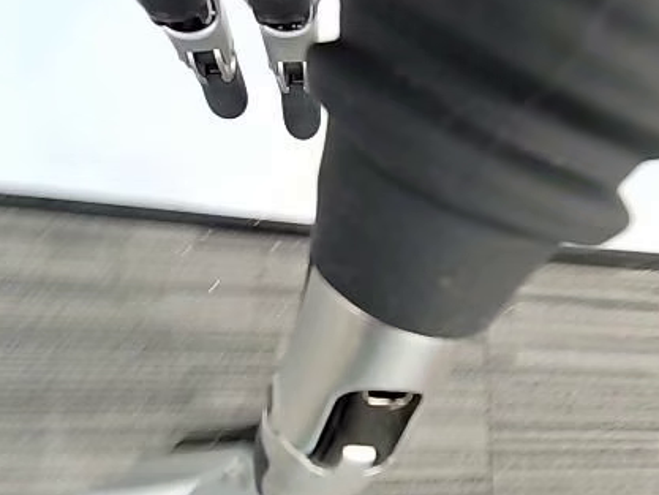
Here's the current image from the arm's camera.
viewer distance to point (381, 315): 6.8 cm
nearest pick (point (520, 419), point (326, 261)): point (326, 261)
point (487, 478) depth from viewpoint: 53.9 cm
point (572, 271) depth (from camera): 61.0 cm
point (487, 478) / point (591, 374) distance: 18.2 cm
